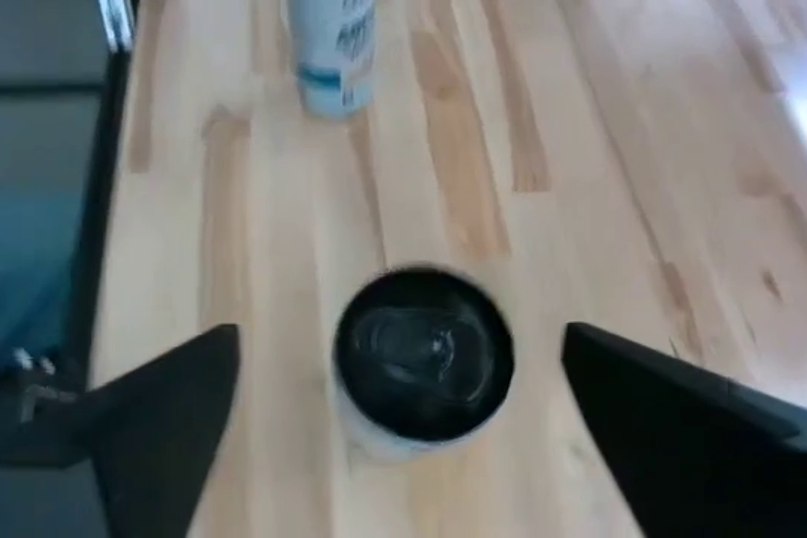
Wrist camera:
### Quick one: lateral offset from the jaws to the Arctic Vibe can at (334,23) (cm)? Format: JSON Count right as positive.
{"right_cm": -3.0}

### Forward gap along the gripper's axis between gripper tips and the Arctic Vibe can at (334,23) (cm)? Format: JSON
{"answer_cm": 23.1}

